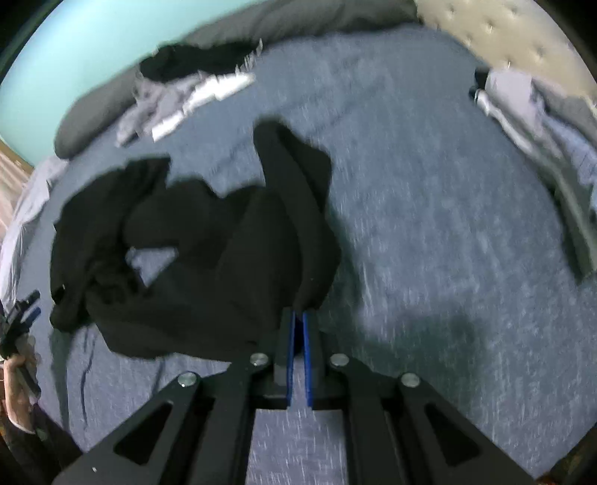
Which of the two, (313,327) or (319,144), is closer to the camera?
(313,327)

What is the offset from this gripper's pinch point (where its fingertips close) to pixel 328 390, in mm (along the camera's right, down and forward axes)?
(9, 7, -62)

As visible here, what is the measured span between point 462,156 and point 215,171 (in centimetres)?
36.0

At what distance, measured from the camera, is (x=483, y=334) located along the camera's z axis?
15.2cm

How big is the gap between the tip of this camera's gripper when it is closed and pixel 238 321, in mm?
84

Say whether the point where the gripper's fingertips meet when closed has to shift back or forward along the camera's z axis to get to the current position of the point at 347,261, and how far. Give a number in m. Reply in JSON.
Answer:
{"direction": "forward", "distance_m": 0.088}

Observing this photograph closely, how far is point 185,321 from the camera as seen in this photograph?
0.654 feet

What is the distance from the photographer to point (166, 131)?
431 mm

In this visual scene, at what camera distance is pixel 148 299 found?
0.714ft

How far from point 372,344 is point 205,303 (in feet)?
0.512

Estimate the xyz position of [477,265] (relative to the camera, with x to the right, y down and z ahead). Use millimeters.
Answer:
(179, 7, 179)

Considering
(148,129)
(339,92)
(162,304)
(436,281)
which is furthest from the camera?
(148,129)

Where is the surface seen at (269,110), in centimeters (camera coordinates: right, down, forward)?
(-5.3, -27.3, 36.3)

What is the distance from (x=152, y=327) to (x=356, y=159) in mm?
307

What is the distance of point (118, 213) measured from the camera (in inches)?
10.77

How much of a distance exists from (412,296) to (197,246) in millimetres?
222

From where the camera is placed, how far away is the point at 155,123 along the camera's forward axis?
46.1cm

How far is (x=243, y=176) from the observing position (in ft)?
0.983

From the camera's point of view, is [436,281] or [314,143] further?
[314,143]

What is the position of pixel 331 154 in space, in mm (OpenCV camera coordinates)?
(44, -138, 283)

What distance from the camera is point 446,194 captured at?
21.9 cm

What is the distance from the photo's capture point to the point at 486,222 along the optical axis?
0.627 feet

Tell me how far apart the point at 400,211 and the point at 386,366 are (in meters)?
0.156

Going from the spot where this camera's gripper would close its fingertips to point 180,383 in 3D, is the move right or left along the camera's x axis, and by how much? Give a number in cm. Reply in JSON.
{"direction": "left", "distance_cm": 4.1}

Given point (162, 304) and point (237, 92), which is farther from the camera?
point (237, 92)

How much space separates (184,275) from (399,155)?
0.971 feet

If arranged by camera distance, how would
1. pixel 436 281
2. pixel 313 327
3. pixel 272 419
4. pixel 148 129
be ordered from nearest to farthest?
pixel 313 327, pixel 272 419, pixel 436 281, pixel 148 129
